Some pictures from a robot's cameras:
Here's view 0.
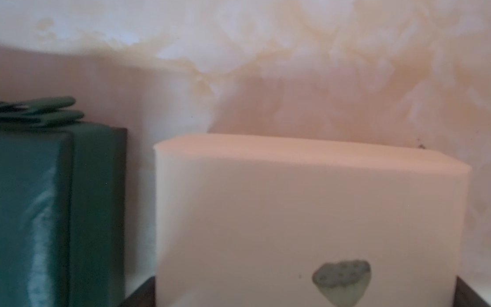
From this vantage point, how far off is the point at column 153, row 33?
11.7 cm
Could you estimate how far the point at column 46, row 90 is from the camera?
12.9 cm
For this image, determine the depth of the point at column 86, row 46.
12.3 cm
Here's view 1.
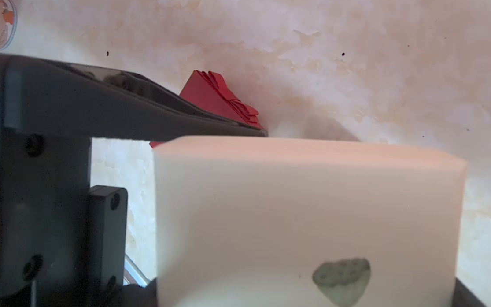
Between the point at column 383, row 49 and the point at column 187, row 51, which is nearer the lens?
The point at column 383, row 49
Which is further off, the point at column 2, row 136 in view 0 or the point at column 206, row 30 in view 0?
The point at column 206, row 30 in view 0
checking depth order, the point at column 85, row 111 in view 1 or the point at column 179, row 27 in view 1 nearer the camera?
The point at column 85, row 111 in view 1
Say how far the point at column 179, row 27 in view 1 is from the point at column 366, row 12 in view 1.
20.3 cm
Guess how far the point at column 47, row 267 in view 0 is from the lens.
9.8 cm
